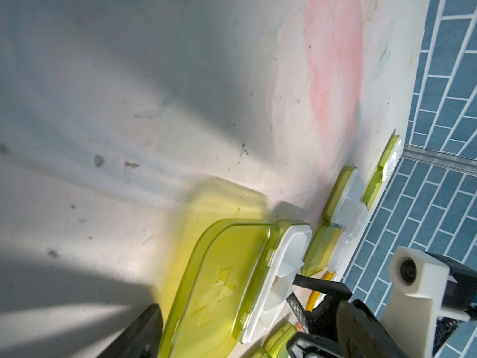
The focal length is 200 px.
The off-center distance of the green lid near (227, 266) from the gripper centerline is 0.013 m to the left.
The distance from the camera to the green lid near (227, 266) is 0.117 m.
